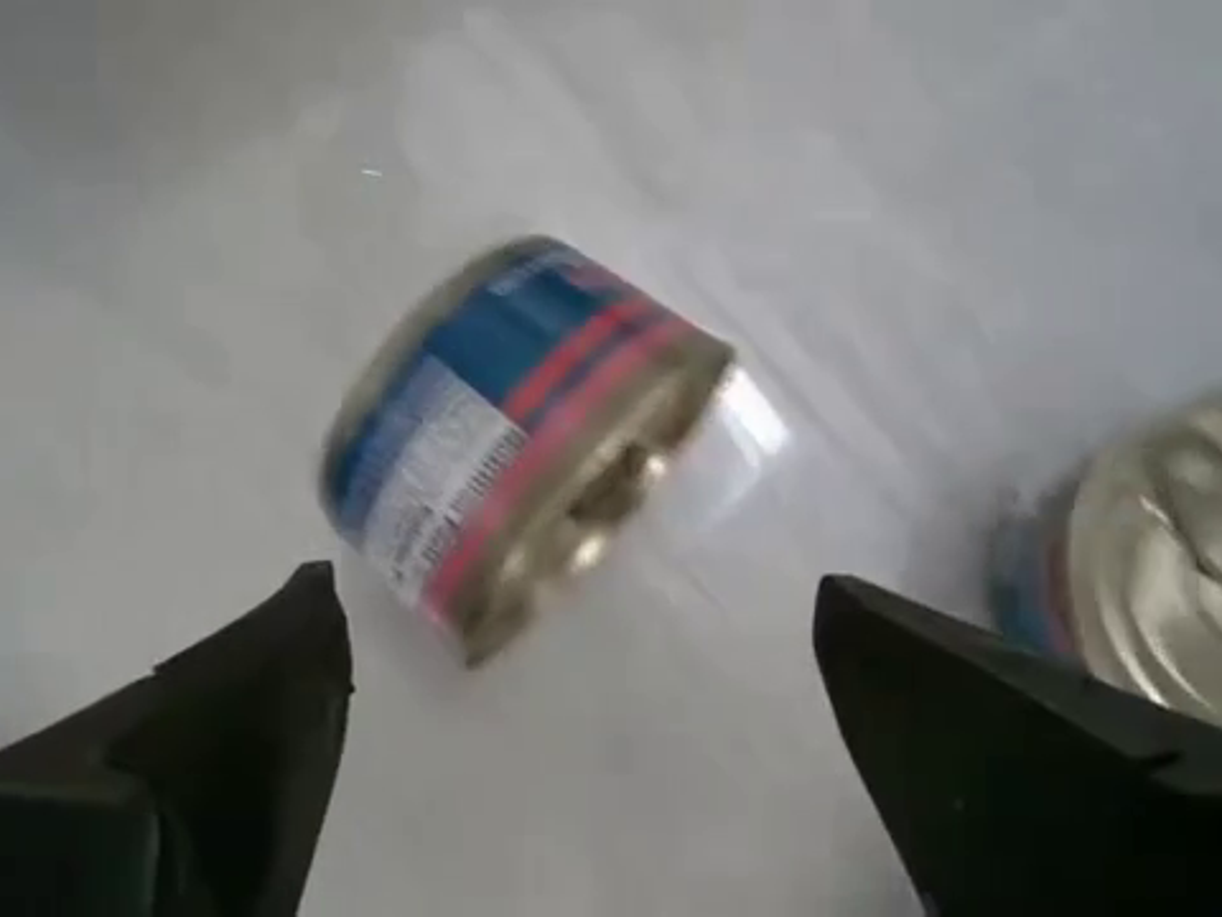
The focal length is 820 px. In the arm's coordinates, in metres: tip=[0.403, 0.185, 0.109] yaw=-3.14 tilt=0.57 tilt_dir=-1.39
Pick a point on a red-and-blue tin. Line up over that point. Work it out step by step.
Red-and-blue tin: at (518, 447)
Spot straight below the gripper: (605, 613)
Offset right in the image ≈ -0.011 m
Offset up in the image ≈ 0.022 m
Image right, in the arm's axes = (cos(yaw), sin(yaw)) = (cos(-3.14), sin(-3.14)) = (-1.000, -0.002)
Image up, in the arm's axes = (-sin(yaw), cos(yaw)) = (0.002, -1.000)
Move = offset right × image right + offset up × image up = -0.011 × (-1.000, -0.002) + 0.022 × (0.002, -1.000) = (0.011, -0.022) m
Target = tip + move = (0.403, 0.185) + (0.011, -0.022) = (0.414, 0.163) m
Distance to move = √(0.011² + (-0.022)²) = 0.025 m
Lined up before the move (within 0.02 m)? 0.025 ≥ 0.02, so no
